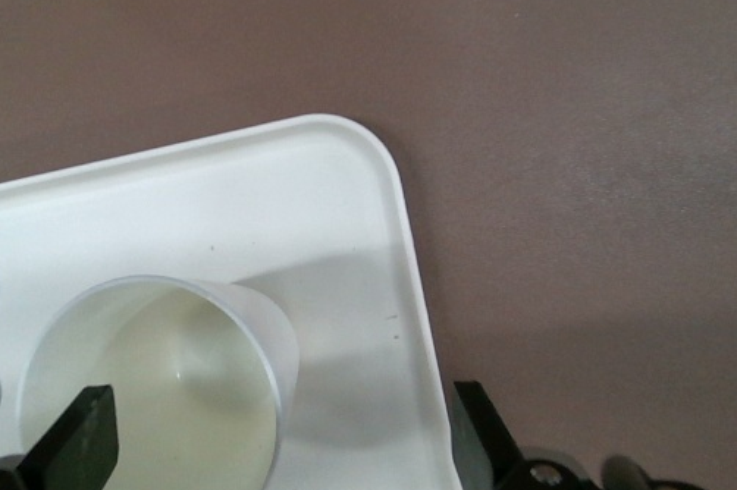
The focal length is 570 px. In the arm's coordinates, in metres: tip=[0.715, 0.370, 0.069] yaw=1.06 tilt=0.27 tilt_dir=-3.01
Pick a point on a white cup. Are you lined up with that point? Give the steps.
White cup: at (197, 355)
Where the gripper would land: (320, 348)
Offset right in the image ~ -0.053 m
Offset up in the image ~ -0.004 m
Image right, in the arm's axes = (cos(yaw), sin(yaw)) = (cos(1.06), sin(1.06)) = (0.489, 0.872)
Image up, in the arm's axes = (-sin(yaw), cos(yaw)) = (-0.872, 0.489)
Move = offset right * image right + offset up * image up = -0.053 * (0.489, 0.872) + (-0.004) * (-0.872, 0.489) = (-0.022, -0.048) m
New position = tip + move = (0.715, 0.370) + (-0.022, -0.048) = (0.693, 0.322) m
Length of the move = sqrt((-0.022)**2 + (-0.048)**2) = 0.053 m
Lined up (within 0.02 m)? 0.053 >= 0.02, so no
